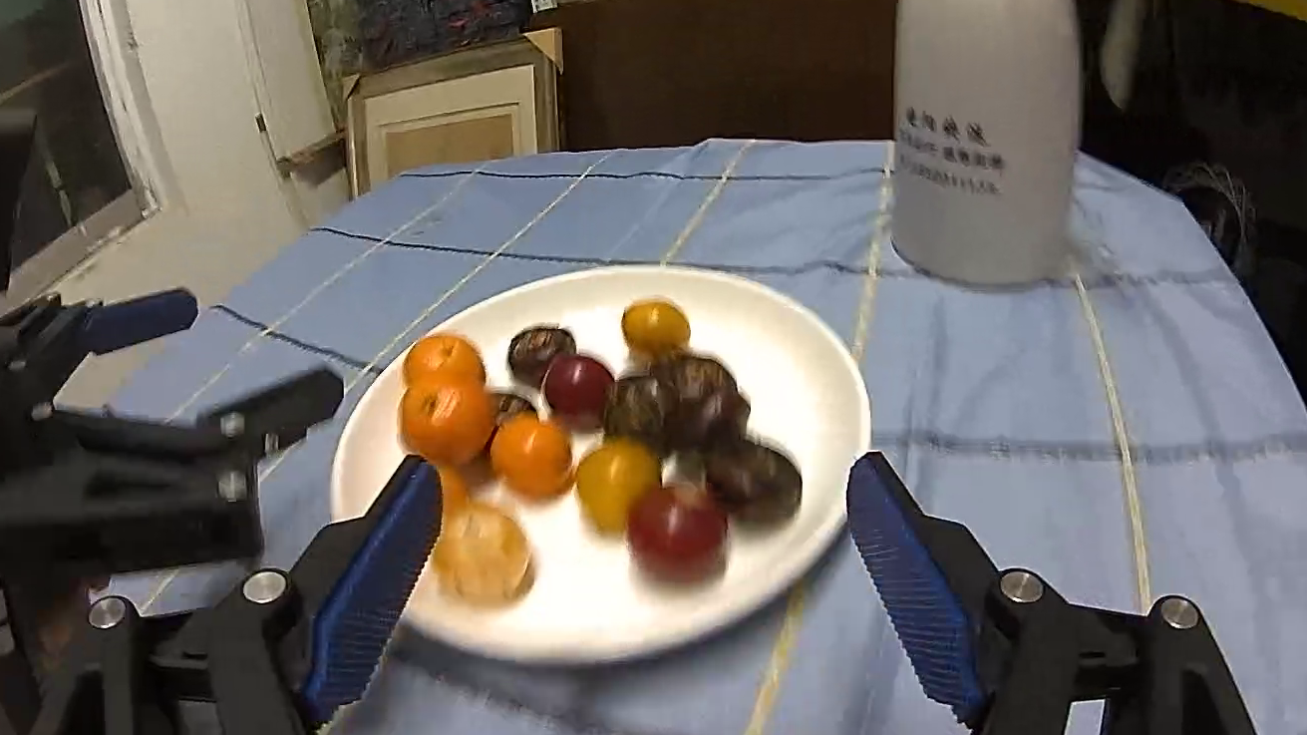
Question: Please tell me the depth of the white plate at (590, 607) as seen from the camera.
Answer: Along the camera's viewing axis, the white plate at (590, 607) is 219 mm out.

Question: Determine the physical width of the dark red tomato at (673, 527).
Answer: To fit around the dark red tomato at (673, 527), the fingers should spread 37 mm.

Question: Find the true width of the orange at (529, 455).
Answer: A grasp on the orange at (529, 455) requires a jaw opening of about 37 mm.

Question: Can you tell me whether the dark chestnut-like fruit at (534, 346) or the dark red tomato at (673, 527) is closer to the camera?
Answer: Comparing how far the dark chestnut-like fruit at (534, 346) and the dark red tomato at (673, 527) are from the camera, the nearer is the dark red tomato.

